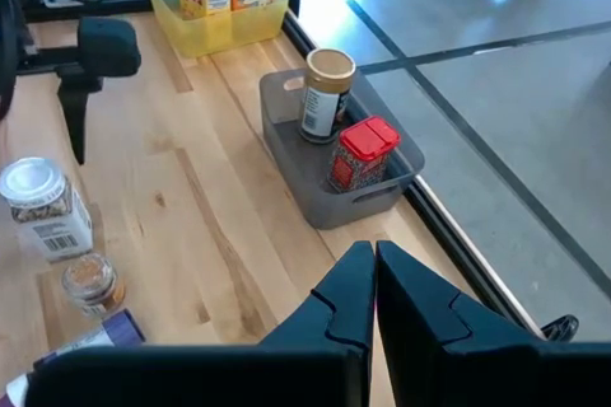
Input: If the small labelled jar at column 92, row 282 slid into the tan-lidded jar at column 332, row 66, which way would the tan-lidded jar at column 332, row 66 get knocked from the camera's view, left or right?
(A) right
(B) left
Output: A
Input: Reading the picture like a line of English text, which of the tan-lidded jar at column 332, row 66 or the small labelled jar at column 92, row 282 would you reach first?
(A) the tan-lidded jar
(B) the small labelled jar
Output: B
